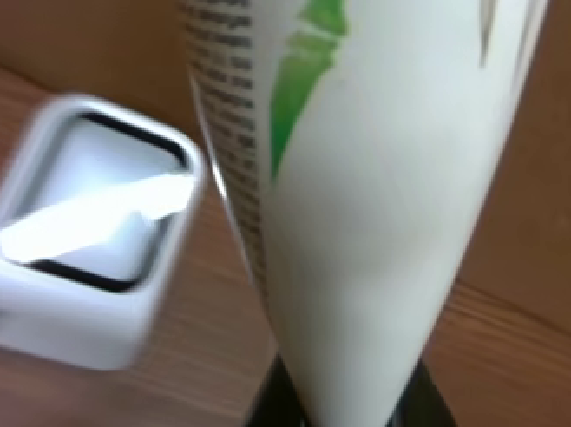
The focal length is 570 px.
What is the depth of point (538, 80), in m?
0.331
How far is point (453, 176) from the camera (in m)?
0.065
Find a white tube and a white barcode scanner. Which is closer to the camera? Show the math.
White tube: at (370, 105), depth ≈ 5.8 cm
White barcode scanner: at (75, 235), depth ≈ 29.7 cm
Depths: 5.8 < 29.7
Closer to the camera: white tube
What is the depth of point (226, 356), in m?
0.359
